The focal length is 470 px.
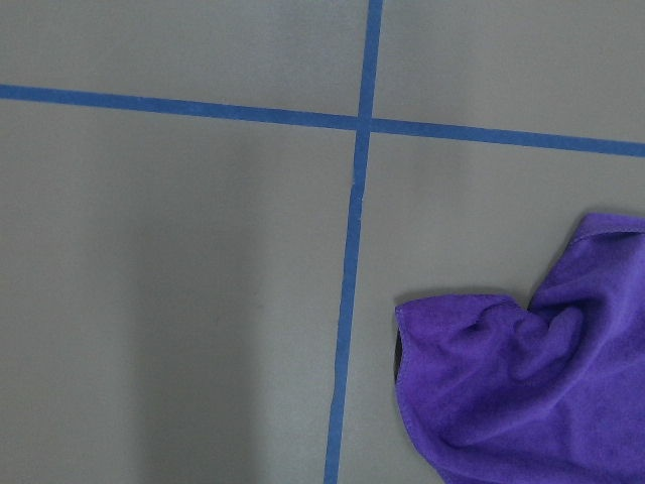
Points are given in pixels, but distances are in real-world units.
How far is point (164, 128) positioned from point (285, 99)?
0.09m

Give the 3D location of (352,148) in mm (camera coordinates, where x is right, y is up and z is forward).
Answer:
(21, 66, 336)

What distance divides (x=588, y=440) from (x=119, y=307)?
354 millimetres

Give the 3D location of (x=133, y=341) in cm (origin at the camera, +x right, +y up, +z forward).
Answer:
(-13.8, -7.3, 33.9)

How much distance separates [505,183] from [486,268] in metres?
0.06

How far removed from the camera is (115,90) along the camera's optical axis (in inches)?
13.00

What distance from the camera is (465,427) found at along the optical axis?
1.099 ft

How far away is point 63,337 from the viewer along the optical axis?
0.34 metres

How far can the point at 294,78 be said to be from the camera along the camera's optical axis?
0.33 m

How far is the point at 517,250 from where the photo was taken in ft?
1.13

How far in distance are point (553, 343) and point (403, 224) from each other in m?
0.13

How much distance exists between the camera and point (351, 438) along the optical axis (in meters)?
0.35

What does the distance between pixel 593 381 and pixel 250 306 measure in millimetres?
255

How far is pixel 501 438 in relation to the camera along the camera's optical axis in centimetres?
33.7

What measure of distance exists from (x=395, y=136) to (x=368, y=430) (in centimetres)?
21.8

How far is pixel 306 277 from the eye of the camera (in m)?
0.34

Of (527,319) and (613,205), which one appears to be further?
(613,205)

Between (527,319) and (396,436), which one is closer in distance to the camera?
(527,319)

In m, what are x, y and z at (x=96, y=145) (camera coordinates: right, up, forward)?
(-0.162, 0.068, 0.332)

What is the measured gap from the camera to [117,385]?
0.34m
